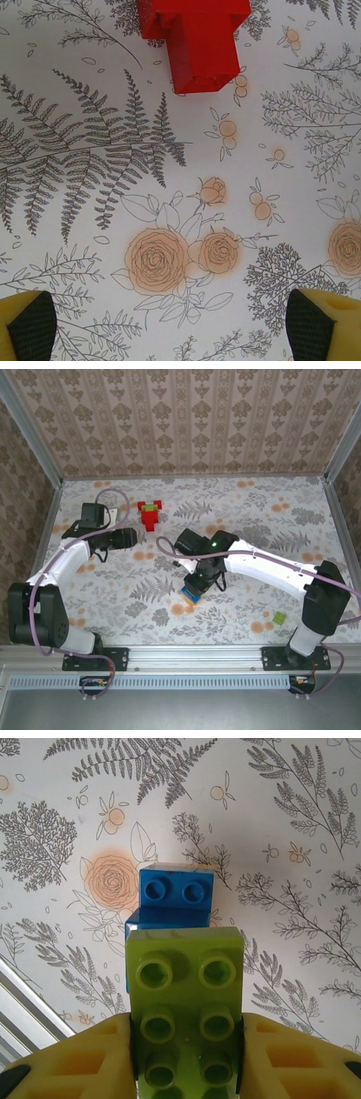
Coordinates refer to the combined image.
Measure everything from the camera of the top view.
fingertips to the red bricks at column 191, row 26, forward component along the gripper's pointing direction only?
about 5.8 in
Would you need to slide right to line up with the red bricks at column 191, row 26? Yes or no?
yes
